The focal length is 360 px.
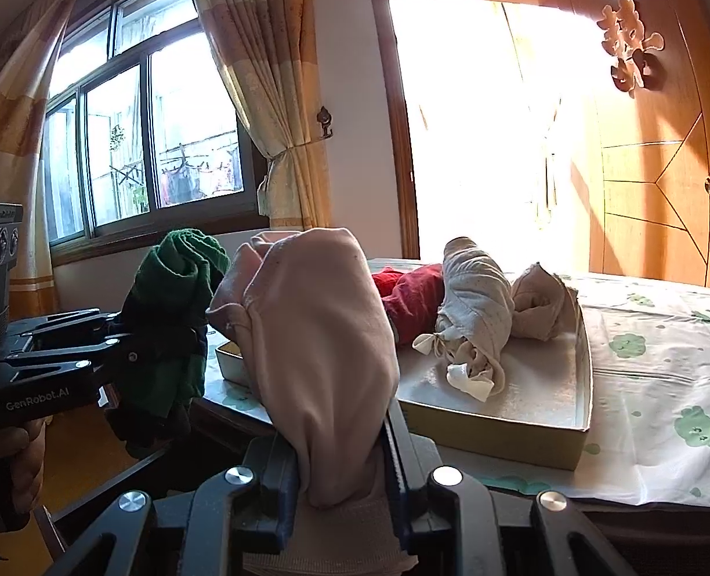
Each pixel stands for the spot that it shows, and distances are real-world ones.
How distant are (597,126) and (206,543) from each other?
4.949ft

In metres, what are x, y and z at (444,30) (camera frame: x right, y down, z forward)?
(0.772, -2.191, 2.369)

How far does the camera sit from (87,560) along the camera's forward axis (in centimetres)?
3.8

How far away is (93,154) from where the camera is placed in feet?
5.088

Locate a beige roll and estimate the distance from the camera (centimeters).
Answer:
(538, 299), 32.2 centimeters

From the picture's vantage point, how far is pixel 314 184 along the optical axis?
128.2 centimetres

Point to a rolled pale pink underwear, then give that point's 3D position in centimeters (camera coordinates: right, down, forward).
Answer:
(317, 334), at (-1.1, 1.4, 10.4)

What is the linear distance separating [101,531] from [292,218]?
1.284 meters

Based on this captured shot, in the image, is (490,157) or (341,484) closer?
(341,484)

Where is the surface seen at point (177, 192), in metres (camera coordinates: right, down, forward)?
(-0.851, -0.480, 1.534)

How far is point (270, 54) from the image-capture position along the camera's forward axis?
1137 mm

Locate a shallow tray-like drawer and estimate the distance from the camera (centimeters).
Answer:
[497, 433], 17.9 centimeters

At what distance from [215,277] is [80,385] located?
0.096 m

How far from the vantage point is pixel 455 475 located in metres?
0.075

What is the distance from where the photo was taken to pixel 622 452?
16.0 centimetres

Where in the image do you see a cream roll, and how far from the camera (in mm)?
(474, 299), 289 mm

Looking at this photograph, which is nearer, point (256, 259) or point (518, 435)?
point (256, 259)

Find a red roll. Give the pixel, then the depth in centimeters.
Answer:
(410, 294), 35.1 centimeters

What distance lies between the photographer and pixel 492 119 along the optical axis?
258.1 centimetres

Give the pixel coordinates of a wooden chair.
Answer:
(62, 531)

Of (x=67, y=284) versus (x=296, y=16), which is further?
(x=67, y=284)

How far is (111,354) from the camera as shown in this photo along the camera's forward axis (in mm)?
146
